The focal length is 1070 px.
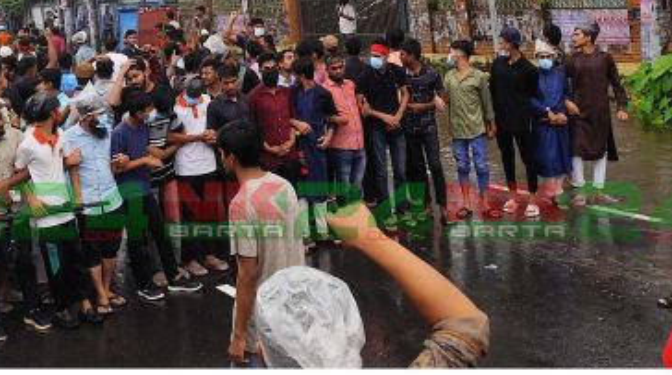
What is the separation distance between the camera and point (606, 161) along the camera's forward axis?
8.86m

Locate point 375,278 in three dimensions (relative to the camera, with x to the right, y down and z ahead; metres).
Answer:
(0.25, 0.56, 6.69)

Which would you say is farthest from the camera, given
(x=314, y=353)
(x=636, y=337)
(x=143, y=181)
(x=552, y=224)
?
(x=552, y=224)

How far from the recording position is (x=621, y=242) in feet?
23.0

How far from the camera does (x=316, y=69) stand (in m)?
7.41

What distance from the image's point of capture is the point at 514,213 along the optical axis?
7871 millimetres

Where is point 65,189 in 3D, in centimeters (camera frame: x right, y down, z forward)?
(-150, 1, 587)

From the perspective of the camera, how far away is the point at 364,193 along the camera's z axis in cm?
790

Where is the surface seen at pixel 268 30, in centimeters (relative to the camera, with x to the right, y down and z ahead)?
(-142, -331, 2243)

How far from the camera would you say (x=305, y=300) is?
2266 millimetres

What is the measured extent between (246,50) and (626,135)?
411cm

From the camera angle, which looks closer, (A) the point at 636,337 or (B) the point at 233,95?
(A) the point at 636,337

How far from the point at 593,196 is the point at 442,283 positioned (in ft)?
20.0

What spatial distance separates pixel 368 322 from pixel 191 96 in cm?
192

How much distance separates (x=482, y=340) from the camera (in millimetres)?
2282

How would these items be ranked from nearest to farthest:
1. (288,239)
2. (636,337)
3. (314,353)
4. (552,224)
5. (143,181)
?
(314,353) → (288,239) → (636,337) → (143,181) → (552,224)

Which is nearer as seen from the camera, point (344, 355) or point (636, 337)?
point (344, 355)

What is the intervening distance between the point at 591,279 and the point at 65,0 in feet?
58.4

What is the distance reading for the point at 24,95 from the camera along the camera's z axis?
7.93 m

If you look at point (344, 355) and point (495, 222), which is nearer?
point (344, 355)

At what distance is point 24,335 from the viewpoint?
603cm

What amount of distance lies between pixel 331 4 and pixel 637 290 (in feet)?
49.6

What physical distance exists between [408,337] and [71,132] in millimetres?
2203
